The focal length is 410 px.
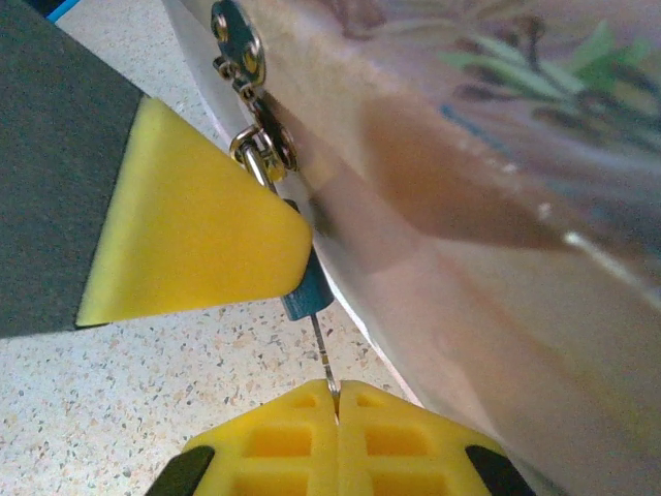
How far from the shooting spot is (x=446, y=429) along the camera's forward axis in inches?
2.70

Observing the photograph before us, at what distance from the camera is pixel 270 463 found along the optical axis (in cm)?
6.0

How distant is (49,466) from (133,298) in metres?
0.184

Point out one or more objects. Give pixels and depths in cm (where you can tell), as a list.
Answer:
- thin silver key (324,358)
- padlock (307,295): 9.7 cm

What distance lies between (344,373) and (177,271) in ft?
0.354

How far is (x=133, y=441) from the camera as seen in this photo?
0.178 metres

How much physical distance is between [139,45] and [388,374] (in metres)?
0.382

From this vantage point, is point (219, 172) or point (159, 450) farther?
point (159, 450)

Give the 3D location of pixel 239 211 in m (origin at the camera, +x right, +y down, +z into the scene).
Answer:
(-0.017, -0.008, 0.075)

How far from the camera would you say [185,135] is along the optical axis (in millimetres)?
64

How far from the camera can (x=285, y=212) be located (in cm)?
8.5

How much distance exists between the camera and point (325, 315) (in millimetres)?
176

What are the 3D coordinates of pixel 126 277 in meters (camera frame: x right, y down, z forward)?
(-0.031, 0.004, 0.061)

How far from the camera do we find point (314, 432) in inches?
2.73

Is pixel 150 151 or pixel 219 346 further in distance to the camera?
pixel 219 346

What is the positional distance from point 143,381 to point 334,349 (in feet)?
0.316

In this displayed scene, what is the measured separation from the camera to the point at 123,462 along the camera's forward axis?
0.175 meters

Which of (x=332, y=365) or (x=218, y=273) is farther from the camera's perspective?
(x=332, y=365)
